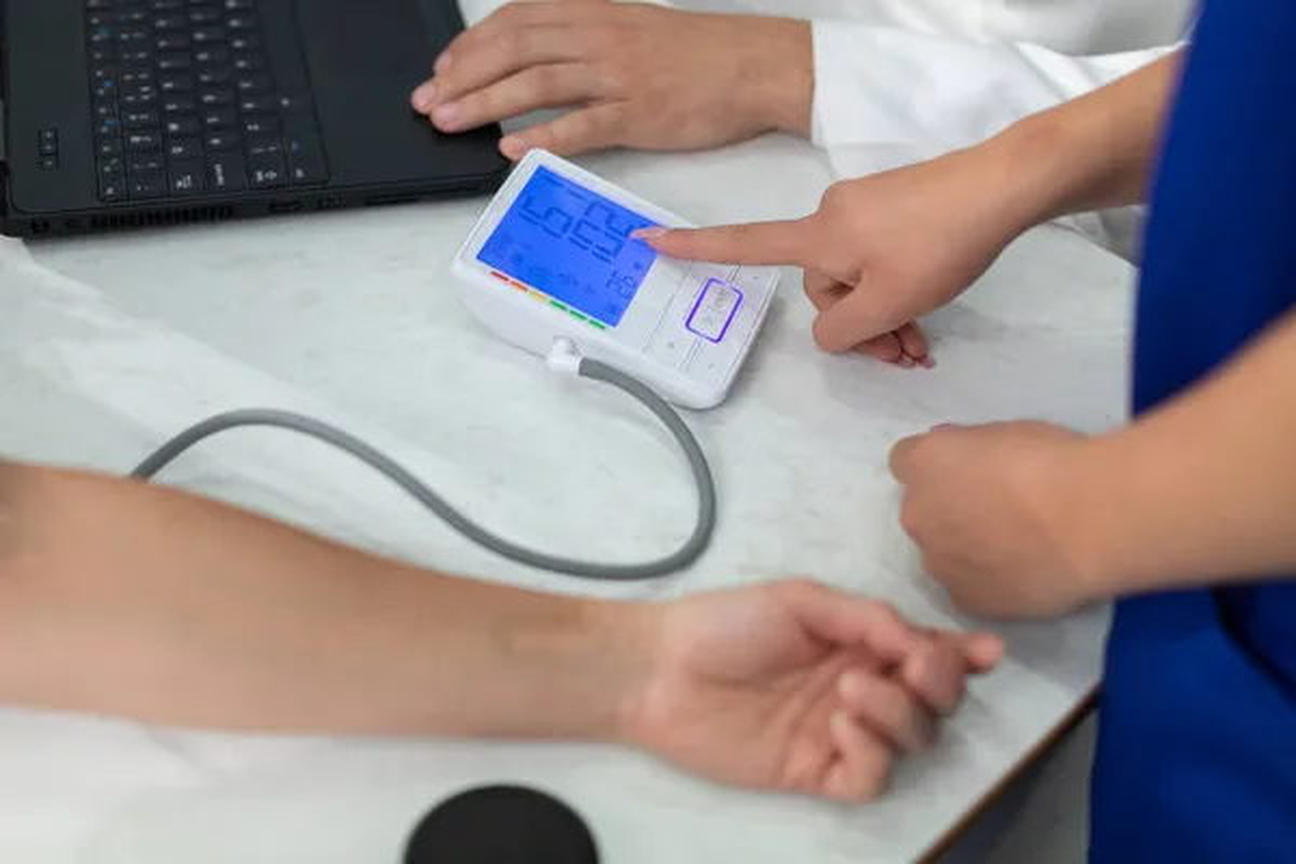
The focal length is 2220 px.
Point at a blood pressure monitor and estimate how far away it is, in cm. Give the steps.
Position in the image: (608, 286)
Edge pixels: (478, 221), (746, 351)
Size in the image = √((746 - 478)² + (351 - 221)²) = 298 px
Physical size ≈ 12.5 cm
Depth = focal length × physical size / size in the image = 2220 × 12.5 / 298 = 93.1 cm
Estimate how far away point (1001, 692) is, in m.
0.85
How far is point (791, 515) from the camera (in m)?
0.89
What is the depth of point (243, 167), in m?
0.96
